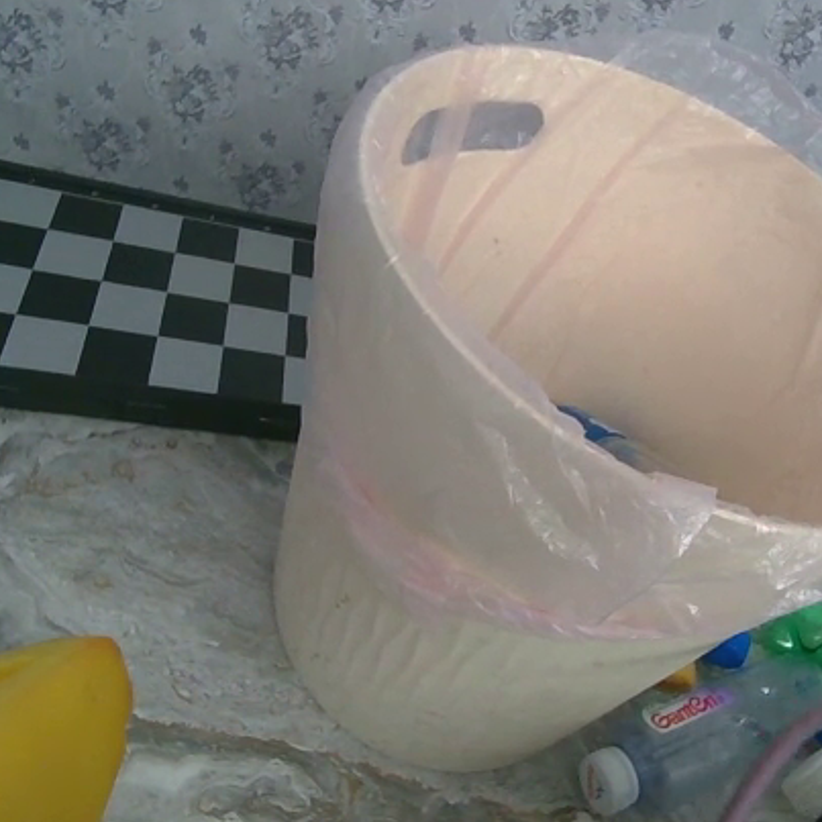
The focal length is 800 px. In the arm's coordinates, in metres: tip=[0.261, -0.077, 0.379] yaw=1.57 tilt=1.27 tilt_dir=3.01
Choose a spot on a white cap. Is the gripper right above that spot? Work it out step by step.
White cap: pixel (610, 780)
Where the gripper would land: below the picture
Offset right in the picture ≈ 0.182 m
Offset up in the picture ≈ 0.113 m
Picture right, in the arm's axes = (cos(yaw), sin(yaw)) = (cos(1.57), sin(1.57)) = (0.001, 1.000)
Picture up, in the arm's axes = (-sin(yaw), cos(yaw)) = (-1.000, 0.001)
Move = offset right × picture right + offset up × picture up = 0.182 × (0.001, 1.000) + 0.113 × (-1.000, 0.001) = (-0.113, 0.182) m
Goal = tip + move = (0.261, -0.077) + (-0.113, 0.182) = (0.148, 0.105) m
Length of the move = √((-0.113)² + 0.182²) = 0.214 m
Lined up (within 0.02 m)? 0.214 ≥ 0.02, so no
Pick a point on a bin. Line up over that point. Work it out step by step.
Bin: pixel (464, 541)
Where the gripper would land: below the picture
Offset right in the picture ≈ 0.026 m
Offset up in the picture ≈ 0.095 m
Picture right, in the arm's axes = (cos(yaw), sin(yaw)) = (cos(1.57), sin(1.57)) = (0.001, 1.000)
Picture up, in the arm's axes = (-sin(yaw), cos(yaw)) = (-1.000, 0.001)
Move = offset right × picture right + offset up × picture up = 0.026 × (0.001, 1.000) + 0.095 × (-1.000, 0.001) = (-0.095, 0.026) m
Goal = tip + move = (0.261, -0.077) + (-0.095, 0.026) = (0.166, -0.051) m
Length of the move = √((-0.095)² + 0.026²) = 0.098 m
Lined up already (within 0.02 m)? 0.098 ≥ 0.02, so no
